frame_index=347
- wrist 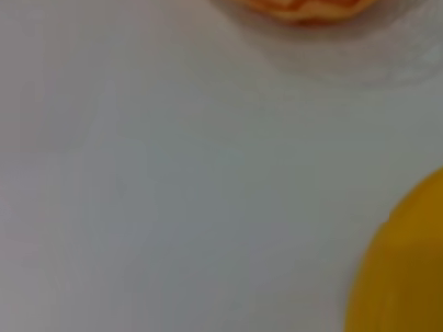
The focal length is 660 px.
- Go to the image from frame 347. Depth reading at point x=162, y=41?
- 29.9 cm
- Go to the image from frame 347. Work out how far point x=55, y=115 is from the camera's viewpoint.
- 28.6 cm
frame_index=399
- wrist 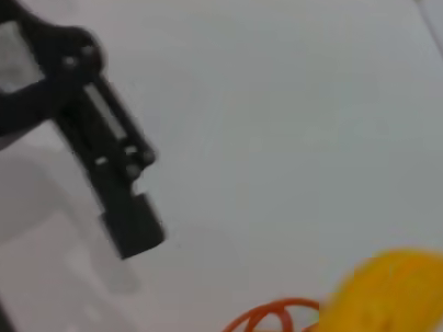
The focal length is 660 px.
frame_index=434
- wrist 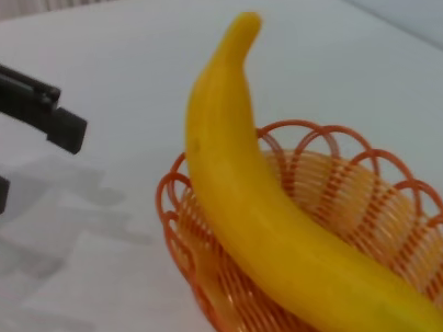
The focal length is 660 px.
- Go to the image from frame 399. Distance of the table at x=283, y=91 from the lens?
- 41.3 cm
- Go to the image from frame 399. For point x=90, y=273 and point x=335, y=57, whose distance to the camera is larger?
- point x=335, y=57
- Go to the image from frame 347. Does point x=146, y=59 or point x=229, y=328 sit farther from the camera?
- point x=146, y=59
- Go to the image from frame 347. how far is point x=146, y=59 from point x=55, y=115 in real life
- 4.6 cm
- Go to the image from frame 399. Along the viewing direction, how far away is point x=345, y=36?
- 48.8 cm
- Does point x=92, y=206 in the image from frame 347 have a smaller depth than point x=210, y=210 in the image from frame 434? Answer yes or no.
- yes
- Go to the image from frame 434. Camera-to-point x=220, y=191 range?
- 30.3 cm
